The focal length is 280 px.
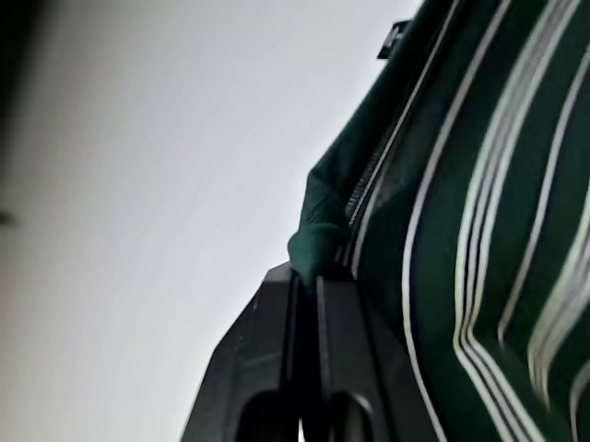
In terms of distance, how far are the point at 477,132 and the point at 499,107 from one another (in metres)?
0.014

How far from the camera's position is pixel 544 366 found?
0.111 meters

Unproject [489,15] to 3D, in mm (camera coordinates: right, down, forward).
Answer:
(76, -90, 110)

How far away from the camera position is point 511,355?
0.117m

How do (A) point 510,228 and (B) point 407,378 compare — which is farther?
(A) point 510,228

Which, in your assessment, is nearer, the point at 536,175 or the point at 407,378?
the point at 407,378

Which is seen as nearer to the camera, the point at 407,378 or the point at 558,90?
the point at 407,378

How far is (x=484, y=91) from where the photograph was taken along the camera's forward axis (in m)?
0.116

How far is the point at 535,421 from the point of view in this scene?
10.4 cm

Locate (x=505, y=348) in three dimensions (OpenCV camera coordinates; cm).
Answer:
(8.7, 4.6, 11.8)

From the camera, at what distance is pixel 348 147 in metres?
0.096

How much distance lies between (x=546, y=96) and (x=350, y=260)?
0.110 m

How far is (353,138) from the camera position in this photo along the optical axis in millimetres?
111

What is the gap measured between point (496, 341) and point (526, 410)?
0.026 meters

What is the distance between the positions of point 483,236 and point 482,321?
3.7 centimetres

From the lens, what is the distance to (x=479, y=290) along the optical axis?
117mm

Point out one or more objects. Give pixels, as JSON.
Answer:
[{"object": "T-shirt", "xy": [461, 229]}]

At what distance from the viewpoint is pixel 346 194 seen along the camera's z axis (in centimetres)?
9.4
